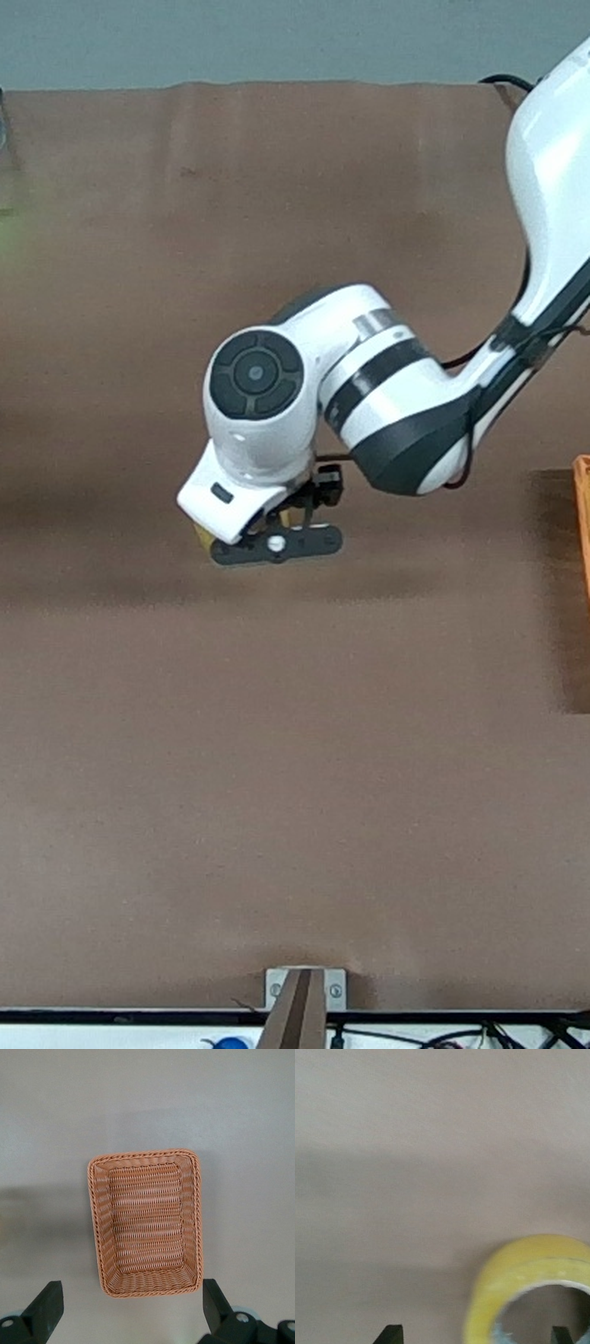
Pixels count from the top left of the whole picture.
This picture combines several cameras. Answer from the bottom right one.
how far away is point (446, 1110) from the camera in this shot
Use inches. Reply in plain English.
Looks like 8.8 inches.

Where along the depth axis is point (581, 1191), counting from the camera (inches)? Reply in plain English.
I'd estimate 8.5 inches.

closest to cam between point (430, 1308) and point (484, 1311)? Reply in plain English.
Point (484, 1311) sits closer.

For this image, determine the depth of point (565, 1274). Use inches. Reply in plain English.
Its depth is about 6.9 inches.

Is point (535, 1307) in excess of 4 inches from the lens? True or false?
true

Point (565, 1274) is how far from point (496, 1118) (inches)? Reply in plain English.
Around 4.2 inches, point to point.

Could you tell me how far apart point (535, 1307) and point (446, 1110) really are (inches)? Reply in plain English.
Estimated: 5.8 inches.

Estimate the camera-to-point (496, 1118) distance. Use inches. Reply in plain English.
Around 8.6 inches.

